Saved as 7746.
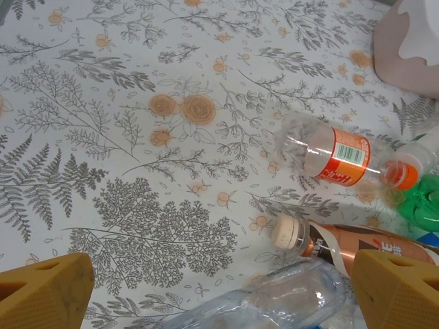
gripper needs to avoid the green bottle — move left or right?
left
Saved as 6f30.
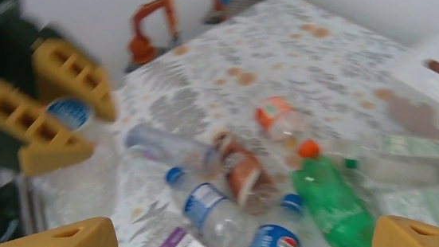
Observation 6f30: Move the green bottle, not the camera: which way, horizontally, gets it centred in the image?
left
